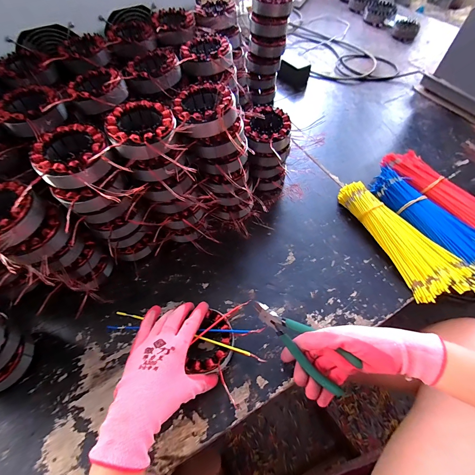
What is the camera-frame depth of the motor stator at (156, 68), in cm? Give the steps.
Opposite edges: (127, 83), (179, 62)
True size across the line of sight ≈ 9.3 cm
Size in pixels = √((179 - 127)² + (83 - 62)²) = 56 px
Focal length ≈ 260 px
Depth = focal length × true size / size in pixels = 260 × 9.3 / 56 = 43.2 cm
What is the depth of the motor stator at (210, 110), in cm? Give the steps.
Opposite edges: (172, 110), (238, 110)
True size across the line of sight ≈ 9.4 cm
Size in pixels = 238 - 172 = 66 px
Depth = focal length × true size / size in pixels = 260 × 9.4 / 66 = 37.0 cm
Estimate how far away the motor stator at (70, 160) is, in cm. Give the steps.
Opposite edges: (31, 165), (112, 165)
True size across the line of sight ≈ 10.0 cm
Size in pixels = 112 - 31 = 81 px
Depth = focal length × true size / size in pixels = 260 × 10.0 / 81 = 32.1 cm
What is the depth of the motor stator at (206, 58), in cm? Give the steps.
Opposite edges: (180, 55), (232, 55)
True size across the line of sight ≈ 9.2 cm
Size in pixels = 232 - 180 = 52 px
Depth = focal length × true size / size in pixels = 260 × 9.2 / 52 = 46.0 cm
